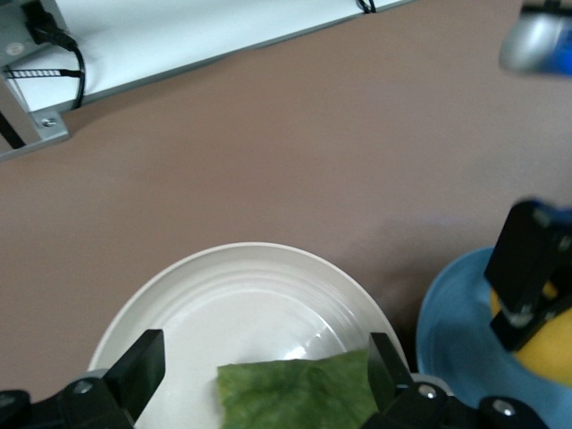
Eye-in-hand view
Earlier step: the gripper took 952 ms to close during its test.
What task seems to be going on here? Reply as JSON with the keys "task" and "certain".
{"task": "handling food-like items on dishes with robot grippers", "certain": false}
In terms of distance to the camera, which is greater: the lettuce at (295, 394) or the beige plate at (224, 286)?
beige plate
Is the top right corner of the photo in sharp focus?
No, it's blurry.
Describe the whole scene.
A white plate with a piece of green, leafy-looking material sits on a brown surface, with black gripper fingers at the bottom of the view. To the right, another black gripper is over a blue dish holding something yellow. A metal frame with black cables and a white area is at the top left, and a blurry silver and blue object is at the top right.
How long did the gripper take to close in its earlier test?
The gripper took 952 ms to close.
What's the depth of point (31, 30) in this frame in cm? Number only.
37.9
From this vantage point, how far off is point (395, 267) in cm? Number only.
28.9
